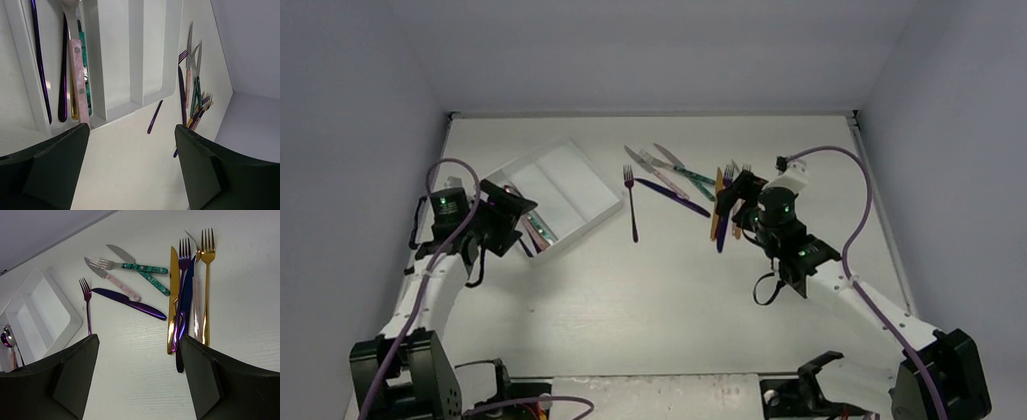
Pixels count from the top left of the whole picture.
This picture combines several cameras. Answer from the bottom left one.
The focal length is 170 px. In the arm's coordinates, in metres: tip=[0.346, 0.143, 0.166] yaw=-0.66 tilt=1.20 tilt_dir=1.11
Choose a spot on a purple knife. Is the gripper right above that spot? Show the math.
Purple knife: pixel (129, 302)
Spot straight below the gripper: (184, 352)
Gap right in the picture ≈ -0.107 m
Gap up in the picture ≈ 0.107 m
Picture right, in the arm's axes = (cos(yaw), sin(yaw)) = (cos(-0.66), sin(-0.66)) = (0.790, -0.613)
Picture up, in the arm's axes = (-sin(yaw), cos(yaw)) = (0.613, 0.790)
Move = gap right * picture right + gap up * picture up = -0.107 * (0.790, -0.613) + 0.107 * (0.613, 0.790) = (-0.019, 0.150) m
Goal = tip + move = (0.346, 0.143) + (-0.019, 0.150) = (0.327, 0.293) m
Distance to move = sqrt((-0.019)^2 + 0.150^2) = 0.151 m
Lined up (within 0.02 m)? 0.151 >= 0.02, so no
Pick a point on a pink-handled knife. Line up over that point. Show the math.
Pink-handled knife: pixel (119, 285)
Spot straight below the gripper: (184, 352)
Gap right in the picture ≈ -0.131 m
Gap up in the picture ≈ 0.151 m
Picture right, in the arm's axes = (cos(yaw), sin(yaw)) = (cos(-0.66), sin(-0.66)) = (0.790, -0.613)
Picture up, in the arm's axes = (-sin(yaw), cos(yaw)) = (0.613, 0.790)
Move = gap right * picture right + gap up * picture up = -0.131 * (0.790, -0.613) + 0.151 * (0.613, 0.790) = (-0.011, 0.200) m
Goal = tip + move = (0.346, 0.143) + (-0.011, 0.200) = (0.335, 0.343) m
Distance to move = sqrt((-0.011)^2 + 0.200^2) = 0.200 m
Lined up already (within 0.02 m)? 0.200 >= 0.02, so no
